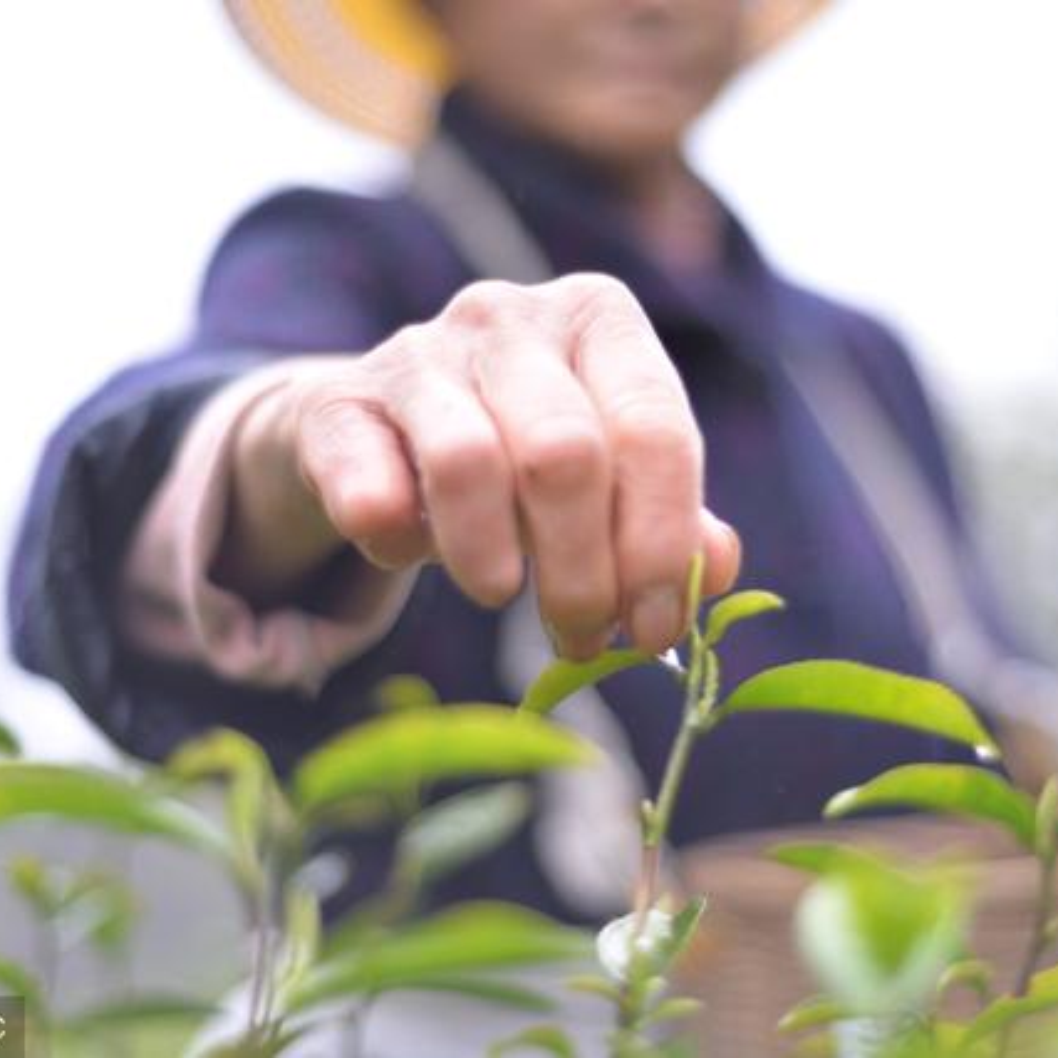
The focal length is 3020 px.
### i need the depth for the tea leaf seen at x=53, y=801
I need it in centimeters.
about 59.2 centimeters

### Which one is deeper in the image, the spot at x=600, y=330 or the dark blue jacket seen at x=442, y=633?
the dark blue jacket seen at x=442, y=633

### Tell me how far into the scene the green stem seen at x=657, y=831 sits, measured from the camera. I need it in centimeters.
about 66.4 centimeters

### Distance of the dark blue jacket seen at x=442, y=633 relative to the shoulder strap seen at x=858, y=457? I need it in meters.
about 0.409 meters

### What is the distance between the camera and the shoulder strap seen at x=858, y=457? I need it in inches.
about 69.0 inches

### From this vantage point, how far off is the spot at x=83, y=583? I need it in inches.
about 44.6 inches

